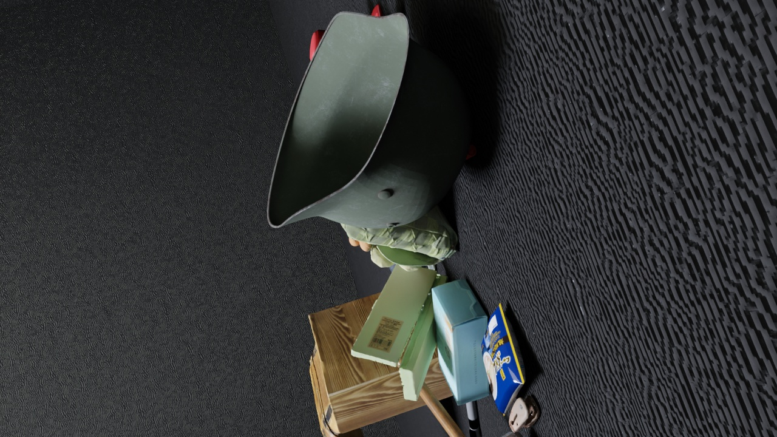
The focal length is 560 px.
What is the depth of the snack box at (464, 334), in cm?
76.0
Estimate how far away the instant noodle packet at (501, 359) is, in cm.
63.5
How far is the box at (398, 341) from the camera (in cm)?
79.5
